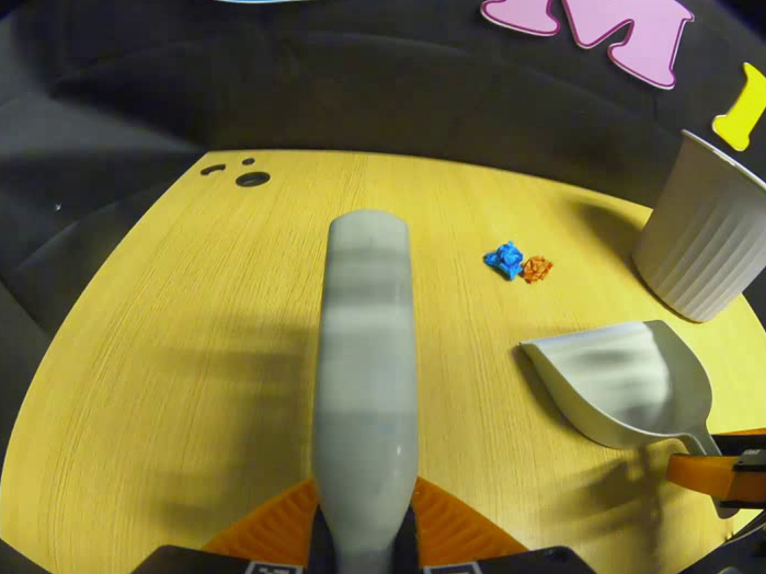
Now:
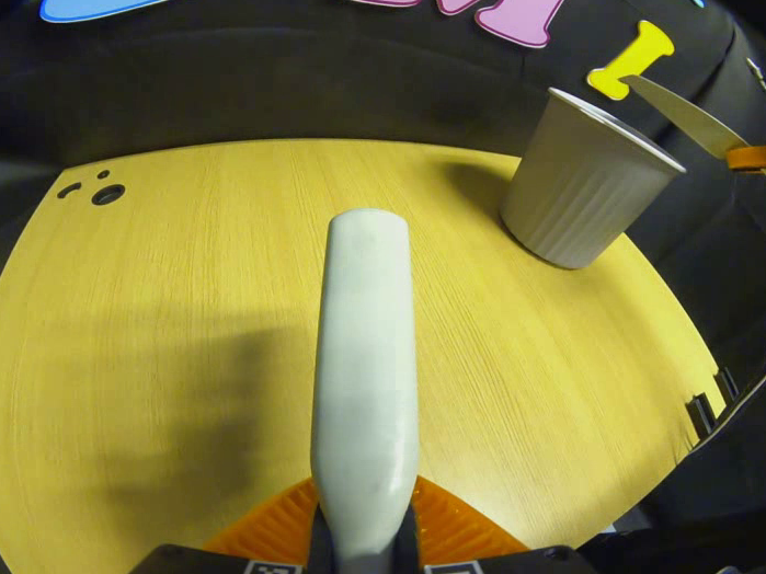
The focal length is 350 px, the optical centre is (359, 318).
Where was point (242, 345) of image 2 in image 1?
hidden
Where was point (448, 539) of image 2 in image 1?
on the gripper
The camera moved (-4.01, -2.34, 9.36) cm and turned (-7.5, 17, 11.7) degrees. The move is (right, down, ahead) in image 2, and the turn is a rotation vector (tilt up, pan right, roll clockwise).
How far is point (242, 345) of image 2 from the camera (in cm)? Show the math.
Same point in image 1: hidden, so can't triangulate
Depth by eye ≈ 28.6 cm
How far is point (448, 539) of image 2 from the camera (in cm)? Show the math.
Same point in image 1: it moves with the camera, so can't triangulate
Depth by eye ≈ 8.6 cm
